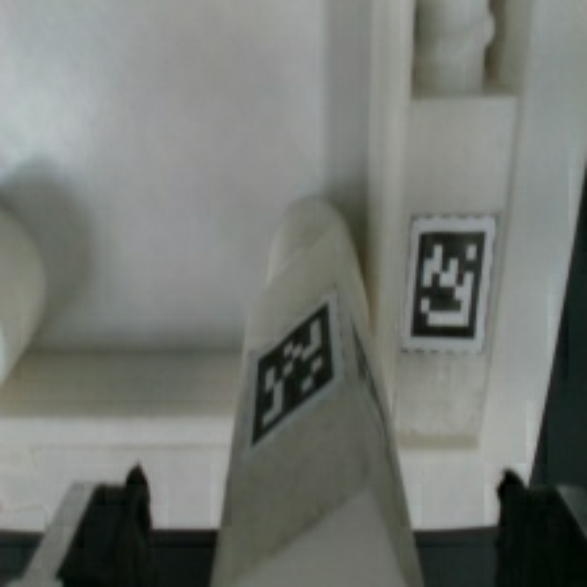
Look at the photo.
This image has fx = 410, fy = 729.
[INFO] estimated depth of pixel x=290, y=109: 14 centimeters
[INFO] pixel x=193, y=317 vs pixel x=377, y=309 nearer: pixel x=377, y=309
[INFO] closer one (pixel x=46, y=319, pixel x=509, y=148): pixel x=509, y=148
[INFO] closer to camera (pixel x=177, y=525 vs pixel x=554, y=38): pixel x=554, y=38
